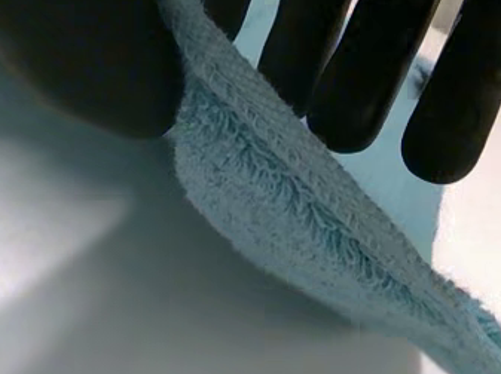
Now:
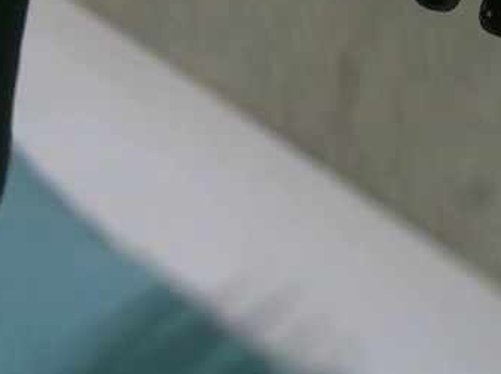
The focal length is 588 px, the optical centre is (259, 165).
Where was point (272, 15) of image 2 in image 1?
out of view
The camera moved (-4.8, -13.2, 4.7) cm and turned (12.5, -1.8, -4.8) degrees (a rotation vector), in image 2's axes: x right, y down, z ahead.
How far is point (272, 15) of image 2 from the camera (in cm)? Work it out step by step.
Same point in image 1: out of view, so can't triangulate
Depth by eye ≈ 67.7 cm
